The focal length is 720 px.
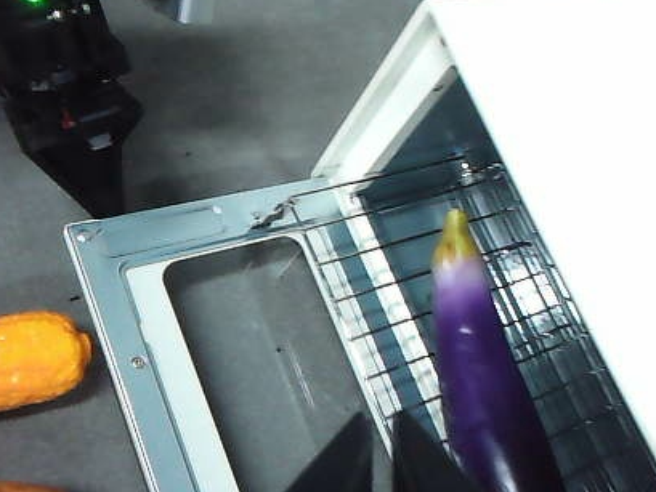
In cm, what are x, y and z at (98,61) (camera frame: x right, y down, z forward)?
(-10.4, -8.4, 34.0)

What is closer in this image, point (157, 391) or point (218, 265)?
point (157, 391)

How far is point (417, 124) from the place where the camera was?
0.40 m

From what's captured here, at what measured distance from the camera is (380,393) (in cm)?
45.2

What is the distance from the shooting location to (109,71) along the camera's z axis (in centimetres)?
34.8

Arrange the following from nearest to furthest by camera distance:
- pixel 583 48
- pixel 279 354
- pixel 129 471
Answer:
pixel 583 48
pixel 129 471
pixel 279 354

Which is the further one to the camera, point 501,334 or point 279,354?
point 279,354

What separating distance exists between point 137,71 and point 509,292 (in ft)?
0.98

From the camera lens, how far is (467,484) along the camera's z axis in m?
0.09

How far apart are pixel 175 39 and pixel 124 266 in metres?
0.20

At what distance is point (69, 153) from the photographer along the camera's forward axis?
36.5 cm

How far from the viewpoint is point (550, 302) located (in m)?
0.50

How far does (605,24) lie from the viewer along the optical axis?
378mm

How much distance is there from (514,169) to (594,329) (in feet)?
0.25

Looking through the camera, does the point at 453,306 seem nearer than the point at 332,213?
Yes

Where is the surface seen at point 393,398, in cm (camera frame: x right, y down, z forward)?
(4.1, 9.6, 45.0)

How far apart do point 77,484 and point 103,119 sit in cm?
19.1

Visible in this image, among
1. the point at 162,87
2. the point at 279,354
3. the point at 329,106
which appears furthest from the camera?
the point at 329,106

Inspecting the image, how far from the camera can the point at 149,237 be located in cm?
42.4

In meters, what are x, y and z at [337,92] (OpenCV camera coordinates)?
(0.008, -0.120, 0.566)

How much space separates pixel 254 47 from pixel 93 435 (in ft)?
0.99

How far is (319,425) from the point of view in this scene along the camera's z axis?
45.1 centimetres

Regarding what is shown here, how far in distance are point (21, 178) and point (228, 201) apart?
0.12 m
